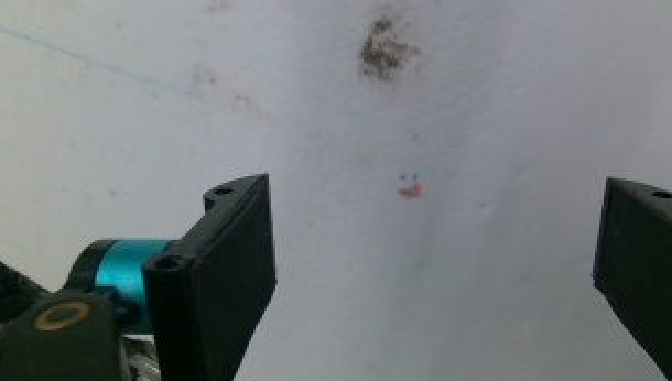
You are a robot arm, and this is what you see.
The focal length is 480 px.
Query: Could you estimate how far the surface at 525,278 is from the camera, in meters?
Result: 0.176 m
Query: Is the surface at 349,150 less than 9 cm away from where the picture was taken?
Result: no
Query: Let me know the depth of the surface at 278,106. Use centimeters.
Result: 19.8 cm
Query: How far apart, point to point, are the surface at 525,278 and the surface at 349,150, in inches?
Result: 3.3 in
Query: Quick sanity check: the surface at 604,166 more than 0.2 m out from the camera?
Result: no
